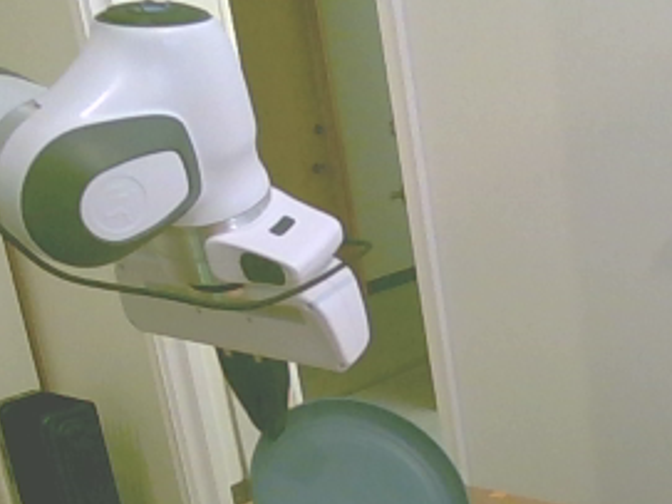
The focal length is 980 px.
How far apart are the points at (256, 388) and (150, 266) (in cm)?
12.3
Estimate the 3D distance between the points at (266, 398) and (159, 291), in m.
0.114
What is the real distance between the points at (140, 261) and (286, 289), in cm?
13.1
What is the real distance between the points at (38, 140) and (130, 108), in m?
0.055
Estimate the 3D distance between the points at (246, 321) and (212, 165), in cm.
13.3
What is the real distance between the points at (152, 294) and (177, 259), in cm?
8.7
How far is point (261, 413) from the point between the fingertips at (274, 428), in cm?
2.4
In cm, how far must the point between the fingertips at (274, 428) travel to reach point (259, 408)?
3.0
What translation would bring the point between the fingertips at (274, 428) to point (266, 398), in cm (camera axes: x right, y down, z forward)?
0.2, -2.6, -3.8
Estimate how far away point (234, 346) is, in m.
0.735
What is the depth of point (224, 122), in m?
0.613
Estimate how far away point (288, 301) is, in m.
0.686
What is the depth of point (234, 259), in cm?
65.2
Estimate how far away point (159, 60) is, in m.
0.574
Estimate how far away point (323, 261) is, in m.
0.663
